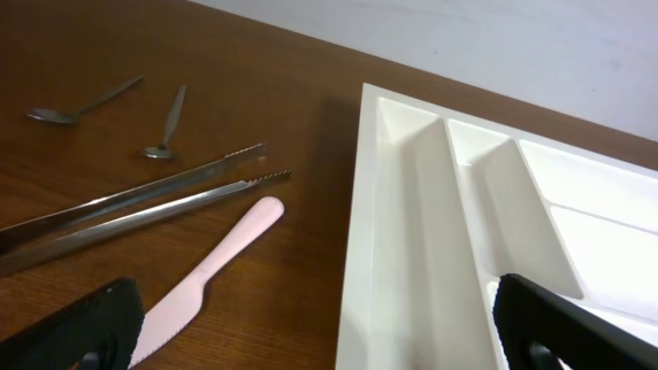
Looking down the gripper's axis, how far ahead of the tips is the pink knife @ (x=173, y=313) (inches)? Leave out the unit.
3.5
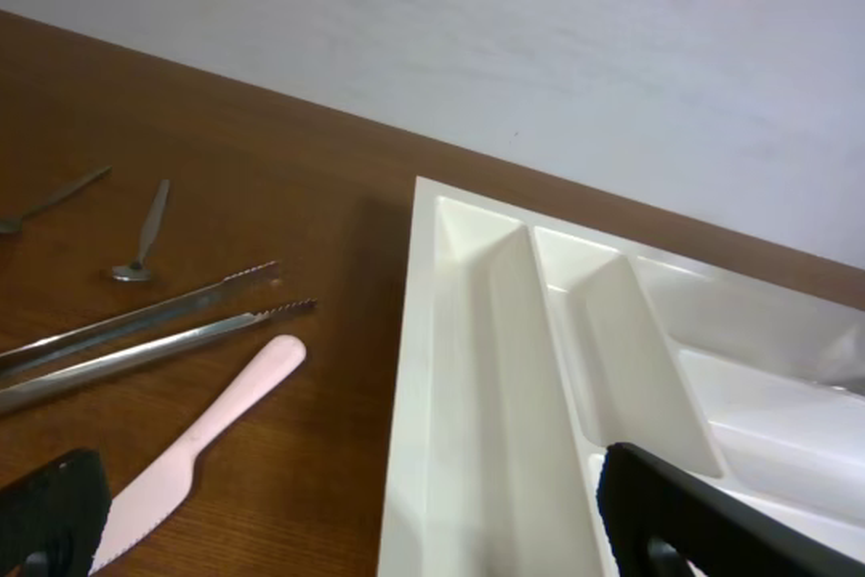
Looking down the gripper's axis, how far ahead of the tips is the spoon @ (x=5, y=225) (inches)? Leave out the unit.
9.4
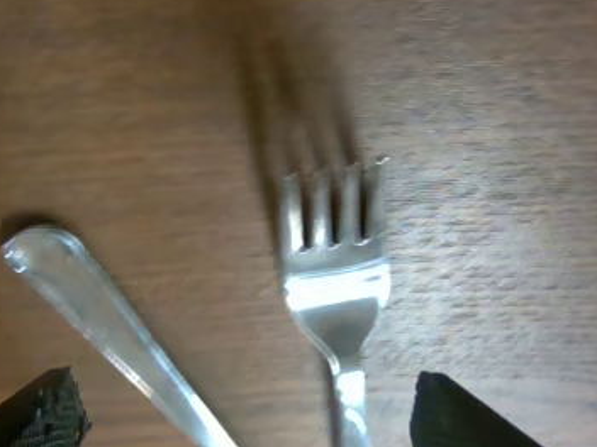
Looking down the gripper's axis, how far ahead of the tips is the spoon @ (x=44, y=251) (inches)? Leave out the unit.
1.8
